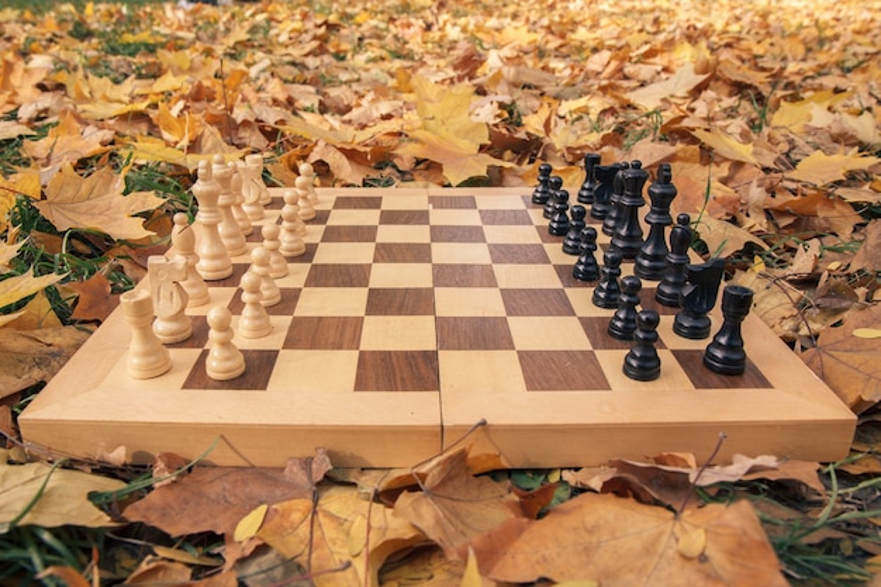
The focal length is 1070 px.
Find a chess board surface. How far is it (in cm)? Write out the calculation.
Position in the image: (436, 358)
Endpoints: (82, 352), (831, 392)
Span in pixels = sqrt((831 - 82)^2 + (392 - 352)^2) = 750 px
True span ≈ 38.3 cm
Depth = focal length * true span / span in pixels = 1070 * 38.3 / 750 = 54.6 cm
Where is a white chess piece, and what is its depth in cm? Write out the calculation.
Position in the image: (208, 227)
Endpoints: (203, 161), (214, 280)
Span in pixels = sqrt((214 - 203)^2 + (280 - 161)^2) = 120 px
True span ≈ 7.3 cm
Depth = focal length * true span / span in pixels = 1070 * 7.3 / 120 = 65.1 cm
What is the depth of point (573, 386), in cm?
54.1
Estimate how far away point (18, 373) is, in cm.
57.4
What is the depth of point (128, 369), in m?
0.546
